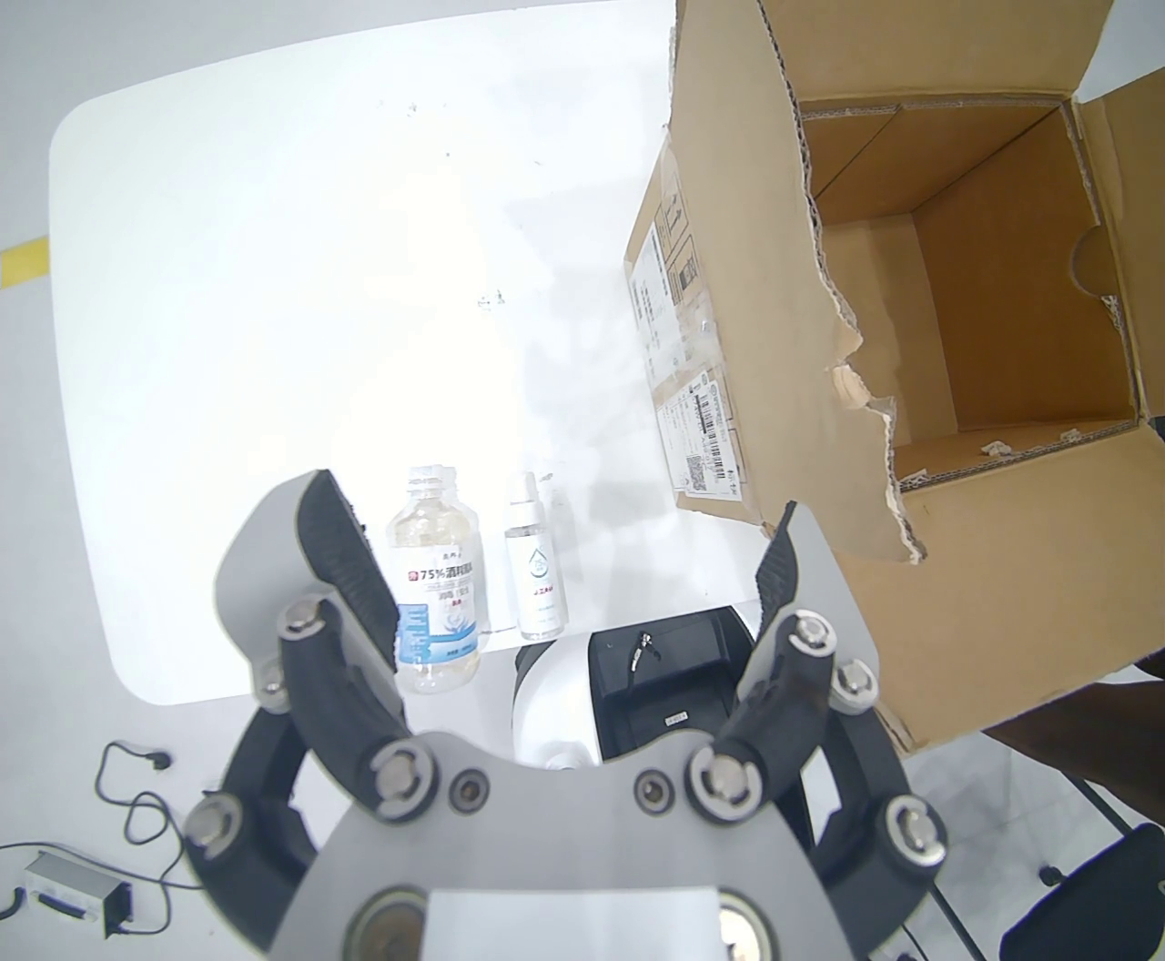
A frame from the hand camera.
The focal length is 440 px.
Could you tell me the width of the slimmer white spray bottle at [535, 579]? A rough figure will do.
For the slimmer white spray bottle at [535, 579], the width is 0.04 m.
Length of the slimmer white spray bottle at [535, 579]? A rough figure will do.
The longest side of the slimmer white spray bottle at [535, 579] is approximately 0.14 m.
what is distance of the cardboard box to the camera
A rough figure will do.
The cardboard box has a depth from the camera of 0.37 m.
